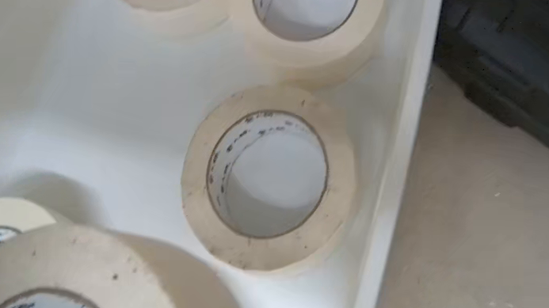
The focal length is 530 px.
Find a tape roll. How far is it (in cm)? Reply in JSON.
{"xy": [270, 163], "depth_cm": 38.7}
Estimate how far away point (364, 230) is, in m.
0.358
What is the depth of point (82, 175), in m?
0.403
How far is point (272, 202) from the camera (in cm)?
37.6
